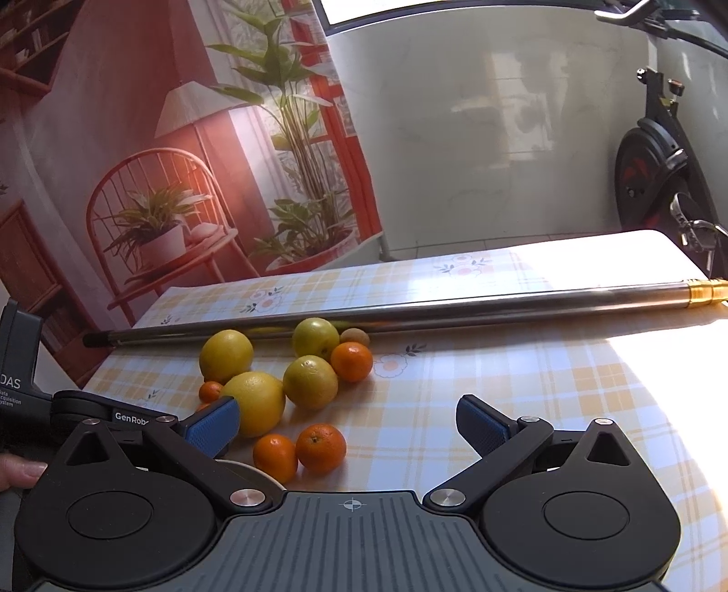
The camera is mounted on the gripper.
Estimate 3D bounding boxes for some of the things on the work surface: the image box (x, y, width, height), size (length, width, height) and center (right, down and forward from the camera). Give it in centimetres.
- green citrus fruit: [283, 355, 55, 55], [4.5, 2.8, 4.3], [-4.3, 7.8, 28.2] cm

